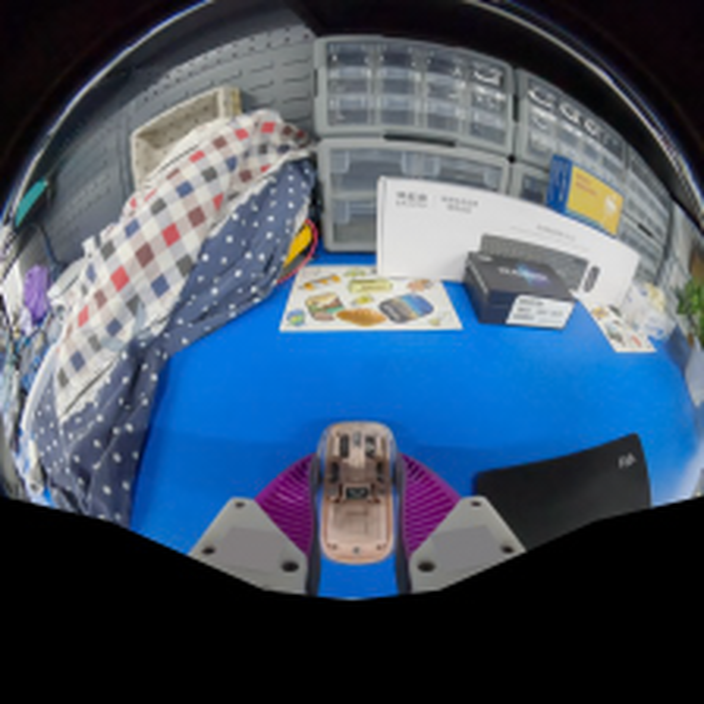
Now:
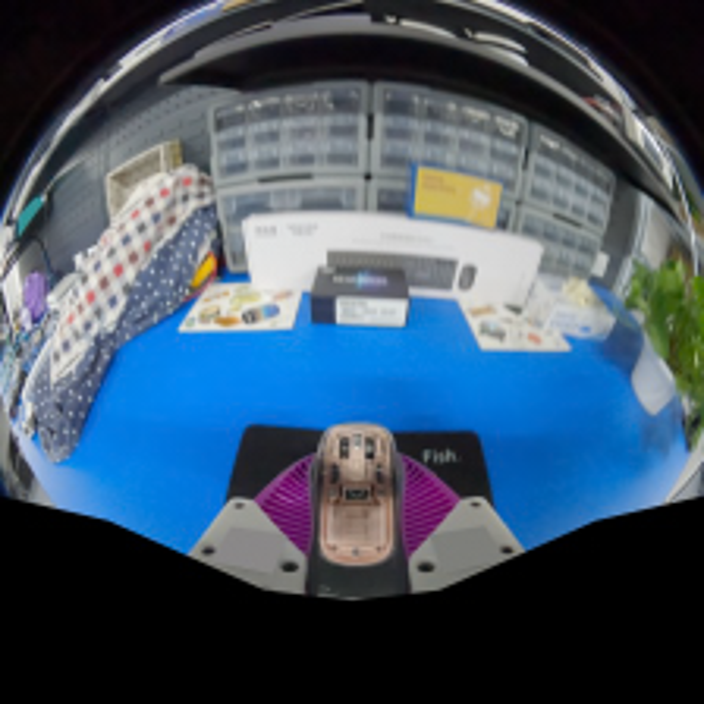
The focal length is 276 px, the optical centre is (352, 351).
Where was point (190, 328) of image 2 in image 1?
[300, 324]
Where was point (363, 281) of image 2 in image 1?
[528, 276]
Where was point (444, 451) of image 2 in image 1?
[627, 455]
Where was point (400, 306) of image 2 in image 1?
[567, 308]
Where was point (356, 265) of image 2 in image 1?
[512, 256]
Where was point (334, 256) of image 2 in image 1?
[489, 242]
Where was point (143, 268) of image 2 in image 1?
[213, 234]
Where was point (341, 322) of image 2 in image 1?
[510, 322]
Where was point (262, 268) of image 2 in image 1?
[395, 248]
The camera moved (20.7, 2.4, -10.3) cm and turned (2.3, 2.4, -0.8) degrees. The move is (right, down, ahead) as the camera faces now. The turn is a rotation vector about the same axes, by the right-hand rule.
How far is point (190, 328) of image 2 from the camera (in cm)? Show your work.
In image 1: (300, 324)
Lens distortion: too large to triangulate
Depth by eye ≈ 41.6 cm
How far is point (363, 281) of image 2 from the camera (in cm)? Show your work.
In image 1: (528, 276)
Lens distortion: too large to triangulate
Depth by eye ≈ 41.9 cm
